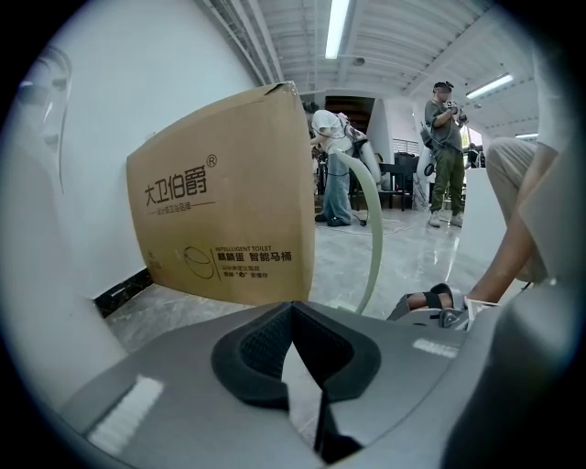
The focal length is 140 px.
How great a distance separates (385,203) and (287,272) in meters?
2.941

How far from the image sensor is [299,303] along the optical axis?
101mm

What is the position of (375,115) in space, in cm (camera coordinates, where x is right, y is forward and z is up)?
(208.7, 254.4, 297.6)

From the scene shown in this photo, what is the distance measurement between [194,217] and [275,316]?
1.352 ft

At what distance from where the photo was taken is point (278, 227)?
0.351 meters

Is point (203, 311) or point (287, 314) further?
point (203, 311)

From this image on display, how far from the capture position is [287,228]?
0.351 metres

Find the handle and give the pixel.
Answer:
(373, 230)

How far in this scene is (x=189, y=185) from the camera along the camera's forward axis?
33.5 centimetres

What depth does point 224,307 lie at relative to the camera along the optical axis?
1.410 ft

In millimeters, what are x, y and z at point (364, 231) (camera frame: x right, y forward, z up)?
(653, 1177, 20)

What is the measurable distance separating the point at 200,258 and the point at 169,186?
0.851 feet

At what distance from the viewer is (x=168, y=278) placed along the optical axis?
0.485m

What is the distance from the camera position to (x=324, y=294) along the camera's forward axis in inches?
18.96

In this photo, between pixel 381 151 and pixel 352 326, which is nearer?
pixel 352 326

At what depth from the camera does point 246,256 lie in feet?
1.254

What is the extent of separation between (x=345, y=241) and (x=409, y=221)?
1.200m

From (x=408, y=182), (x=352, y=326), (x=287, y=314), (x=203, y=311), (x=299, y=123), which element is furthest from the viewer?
(x=408, y=182)
